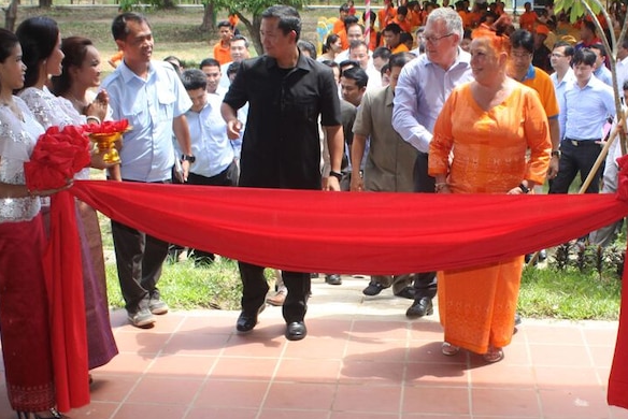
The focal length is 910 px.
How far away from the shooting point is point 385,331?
532 centimetres

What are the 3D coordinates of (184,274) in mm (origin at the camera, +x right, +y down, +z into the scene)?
(-907, 456, 6452)

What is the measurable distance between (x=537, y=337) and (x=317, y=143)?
1680mm

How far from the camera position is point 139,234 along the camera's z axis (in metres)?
5.39

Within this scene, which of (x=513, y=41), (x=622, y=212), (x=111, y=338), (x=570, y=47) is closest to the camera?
(x=622, y=212)

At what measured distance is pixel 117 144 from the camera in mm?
4372

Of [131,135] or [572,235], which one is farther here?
[131,135]

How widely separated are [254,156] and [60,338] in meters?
1.60

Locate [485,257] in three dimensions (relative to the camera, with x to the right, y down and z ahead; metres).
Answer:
(0.77, 0.21, 4.01)

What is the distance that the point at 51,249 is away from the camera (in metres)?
4.00

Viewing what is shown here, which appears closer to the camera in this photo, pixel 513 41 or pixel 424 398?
pixel 424 398

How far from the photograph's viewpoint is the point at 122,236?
17.7 feet

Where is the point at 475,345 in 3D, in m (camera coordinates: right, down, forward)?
(0.84, 0.71, 4.70)

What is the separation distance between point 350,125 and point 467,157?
1954mm

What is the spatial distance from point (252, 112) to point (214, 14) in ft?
69.5

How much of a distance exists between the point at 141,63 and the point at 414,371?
7.68 feet

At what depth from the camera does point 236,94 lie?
203 inches

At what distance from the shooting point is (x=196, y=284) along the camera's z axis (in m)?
6.17

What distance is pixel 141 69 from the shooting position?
5.33 metres

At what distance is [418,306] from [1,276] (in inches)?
99.4

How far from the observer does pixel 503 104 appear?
4.66 metres

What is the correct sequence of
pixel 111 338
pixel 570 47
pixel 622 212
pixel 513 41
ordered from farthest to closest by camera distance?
1. pixel 570 47
2. pixel 513 41
3. pixel 111 338
4. pixel 622 212
